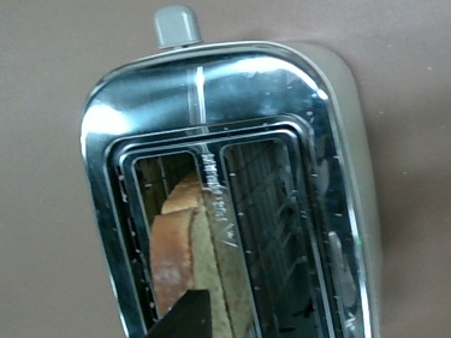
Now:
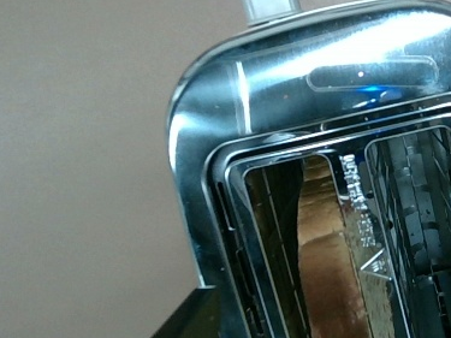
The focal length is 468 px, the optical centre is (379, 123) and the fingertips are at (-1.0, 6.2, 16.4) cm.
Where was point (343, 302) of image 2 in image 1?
[174, 255]
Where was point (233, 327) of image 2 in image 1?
[121, 273]
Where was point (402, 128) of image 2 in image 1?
[249, 137]
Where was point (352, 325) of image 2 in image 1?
[179, 270]
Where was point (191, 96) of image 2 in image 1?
[98, 103]
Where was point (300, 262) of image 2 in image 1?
[153, 226]
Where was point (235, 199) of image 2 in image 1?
[127, 179]
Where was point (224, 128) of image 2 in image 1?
[120, 127]
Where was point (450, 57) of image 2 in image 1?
[281, 90]
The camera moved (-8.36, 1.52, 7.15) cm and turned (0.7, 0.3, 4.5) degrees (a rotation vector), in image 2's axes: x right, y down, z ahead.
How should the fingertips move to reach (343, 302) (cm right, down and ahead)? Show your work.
Match in image 1: (174, 255)
Lens distortion: small
Corrected for the turn = (174, 255) rotated by (-0.7, -0.3, -4.5) degrees = (182, 277)
Shift in x = 182 − 343 = -161 px
Pixels from centre = 182 − 379 = -197 px
Depth = (focal length × move right − pixels from centre × move ahead) ÷ shift = (468 × (-8.36) − (-197) × 7.15) ÷ (-161) = (-3912.48 − (-1408.55)) ÷ (-161) = -2503.93 ÷ (-161) = 15.6 cm
Right of the camera = (x − centre x) × depth ÷ focal length = (343 − 379) × 15.6 ÷ 468 = -1.2 cm
Down from the camera = (y − centre y) × depth ÷ focal length = (302 − 123) × 15.6 ÷ 468 = 6.0 cm
From the fingertips = (right, down, depth) − fingertips = (-1.2, 6.0, 15.6) − (-1.0, 6.2, 16.4) = (-0.2, -0.2, -0.8) cm
Would the fingertips close on that exact spot? yes
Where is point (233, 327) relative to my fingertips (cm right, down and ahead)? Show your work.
Match in image 1: (121, 273)
Lens distortion: small
Corrected for the turn = (121, 273) rotated by (-0.7, -0.3, -4.5) degrees = (130, 300)
Shift in x = 130 − 233 = -103 px
Pixels from centre = 130 − 379 = -249 px
Depth = (focal length × move right − pixels from centre × move ahead) ÷ shift = (468 × (-8.36) − (-249) × 7.15) ÷ (-103) = (-3912.48 − (-1780.35)) ÷ (-103) = -2132.13 ÷ (-103) = 20.7 cm
Right of the camera = (x − centre x) × depth ÷ focal length = (233 − 379) × 20.7 ÷ 468 = -6.5 cm
Down from the camera = (y − centre y) × depth ÷ focal length = (327 − 123) × 20.7 ÷ 468 = 9.0 cm
From the fingertips = (right, down, depth) − fingertips = (-6.5, 9.0, 20.7) − (-1.0, 6.2, 16.4) = (-5.5, 2.8, 4.3) cm
Would the fingertips close on that exact spot? no
